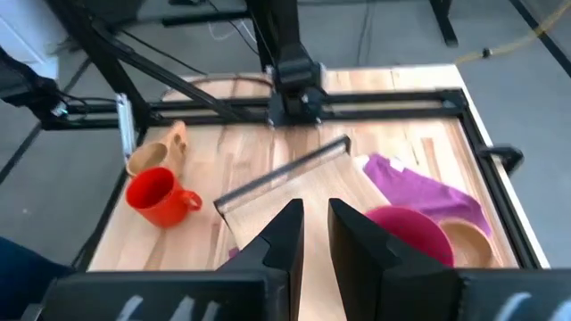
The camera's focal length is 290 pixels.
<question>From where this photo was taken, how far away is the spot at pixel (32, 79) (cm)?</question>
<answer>~63.6 cm</answer>
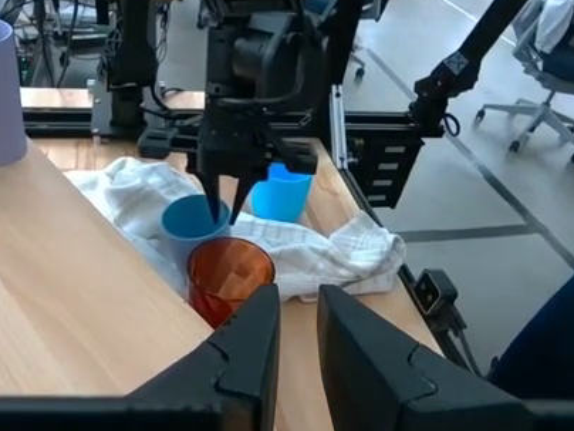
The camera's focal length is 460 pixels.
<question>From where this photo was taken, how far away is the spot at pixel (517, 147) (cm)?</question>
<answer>~297.8 cm</answer>
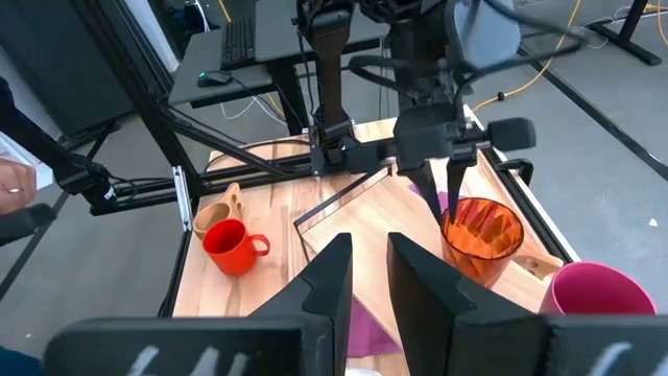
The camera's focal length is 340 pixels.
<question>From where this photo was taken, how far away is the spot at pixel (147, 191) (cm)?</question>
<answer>~90.1 cm</answer>
